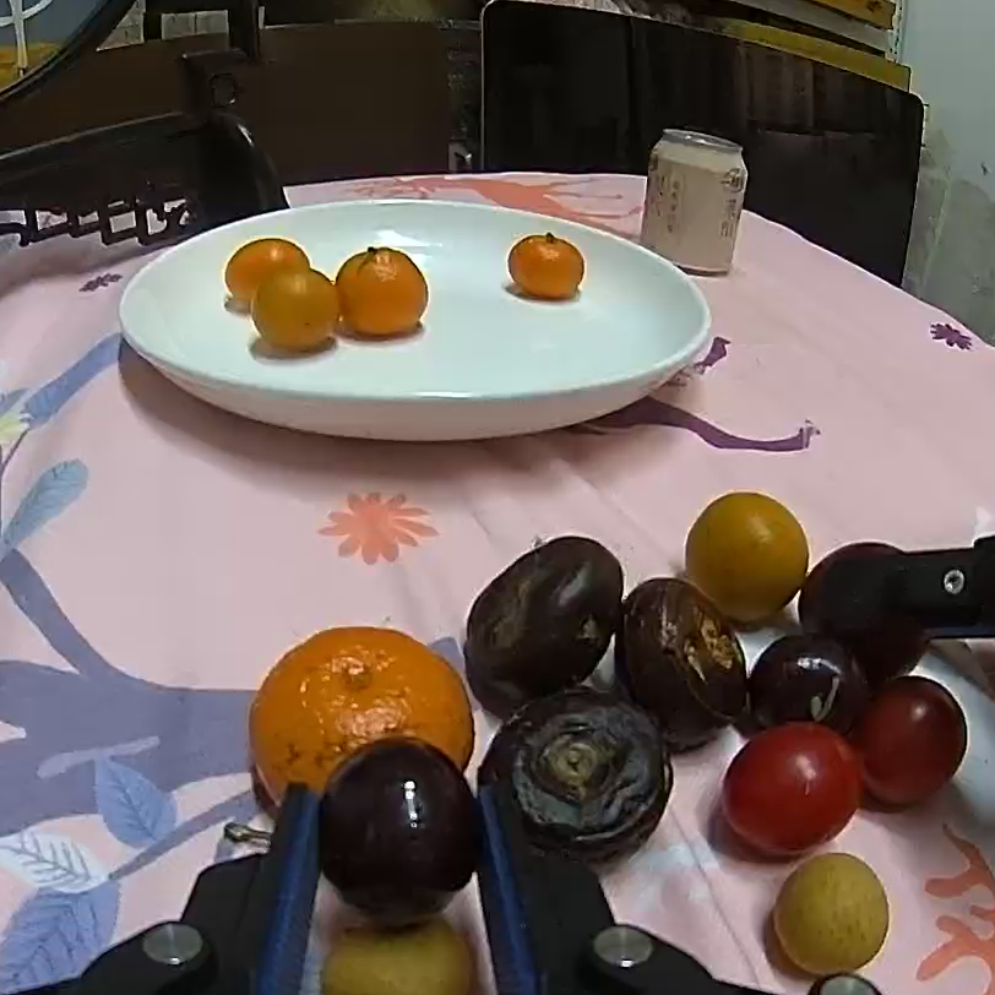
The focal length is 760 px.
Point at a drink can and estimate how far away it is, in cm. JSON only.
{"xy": [696, 184], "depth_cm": 38.8}
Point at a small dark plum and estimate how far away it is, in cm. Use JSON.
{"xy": [396, 809], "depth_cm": 11.3}
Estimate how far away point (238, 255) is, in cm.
32.5
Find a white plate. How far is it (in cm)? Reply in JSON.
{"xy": [491, 362], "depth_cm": 30.2}
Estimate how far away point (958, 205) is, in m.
1.080
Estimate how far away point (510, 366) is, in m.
0.300
